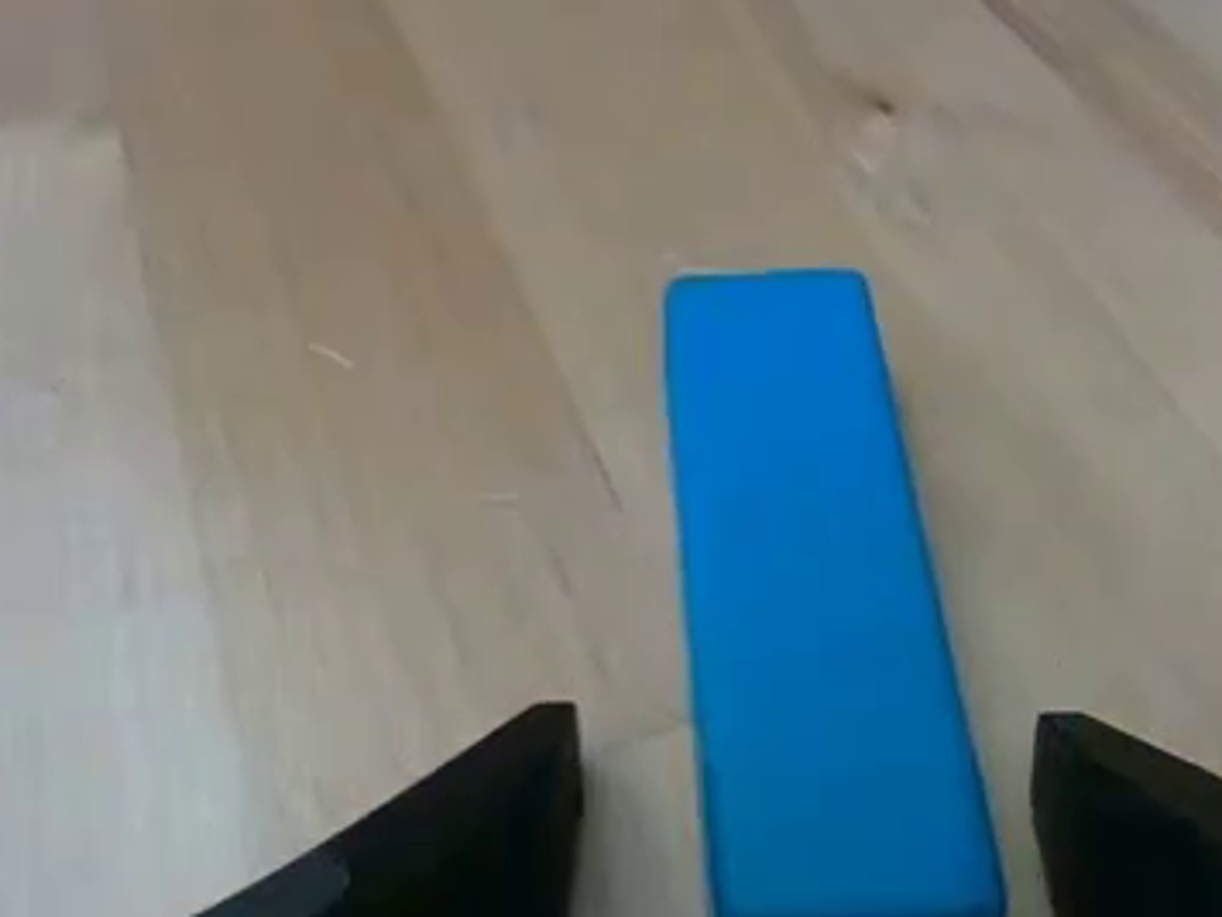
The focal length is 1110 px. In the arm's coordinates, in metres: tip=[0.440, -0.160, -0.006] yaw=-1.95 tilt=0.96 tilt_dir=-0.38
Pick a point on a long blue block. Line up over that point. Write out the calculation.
Long blue block: at (849, 843)
Where the gripper would land: (768, 761)
Offset right in the image ≈ 0.005 m
Offset up in the image ≈ -0.014 m
Image right, in the arm's axes = (cos(yaw), sin(yaw)) = (cos(-1.95), sin(-1.95)) = (-0.370, -0.929)
Image up, in the arm's axes = (-sin(yaw), cos(yaw)) = (0.929, -0.370)
Move = offset right × image right + offset up × image up = 0.005 × (-0.370, -0.929) + (-0.014) × (0.929, -0.370) = (-0.015, 0.001) m
Target = tip + move = (0.440, -0.160) + (-0.015, 0.001) = (0.425, -0.159) m
Length of the move = √((-0.015)² + 0.001²) = 0.015 m
Lined up before moving (within 0.02 m)? 0.015 < 0.02, so yes
